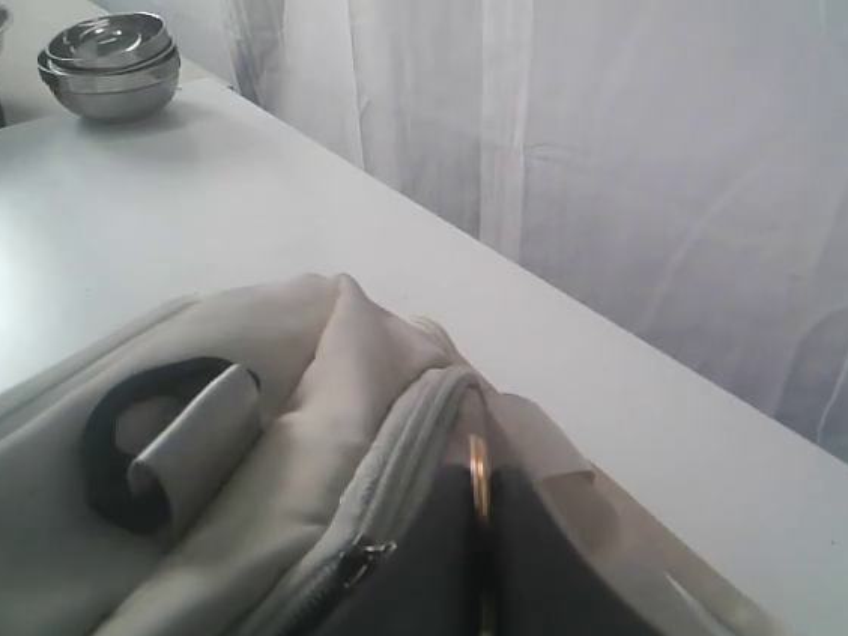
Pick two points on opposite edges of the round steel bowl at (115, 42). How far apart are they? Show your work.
True size ≈ 13.0 cm
Opposite edges: (47, 53), (167, 33)
Size in the image = √((167 - 47)² + (53 - 33)²) = 122 px
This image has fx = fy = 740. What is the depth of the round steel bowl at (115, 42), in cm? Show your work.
Depth = focal length · true size / size in the image = 740 · 13.0 / 122 = 78.9 cm
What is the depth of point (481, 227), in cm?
80.5
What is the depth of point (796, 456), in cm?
47.0
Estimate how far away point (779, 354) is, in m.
0.576
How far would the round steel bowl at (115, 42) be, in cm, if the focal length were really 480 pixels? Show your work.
Depth = focal length · true size / size in the image = 480 · 13.0 / 122 = 51.1 cm
